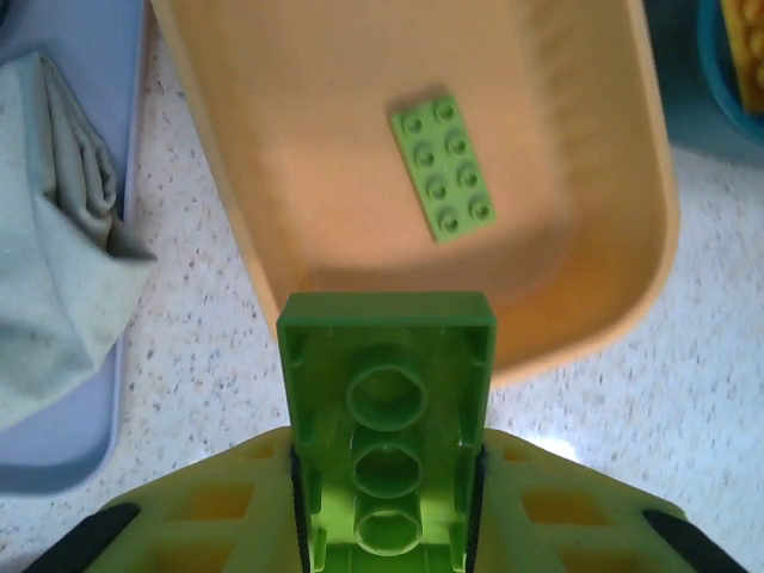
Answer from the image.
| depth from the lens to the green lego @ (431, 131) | 21.6 centimeters |
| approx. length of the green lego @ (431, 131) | 6.4 centimeters |
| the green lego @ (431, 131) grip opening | 3.2 centimeters |
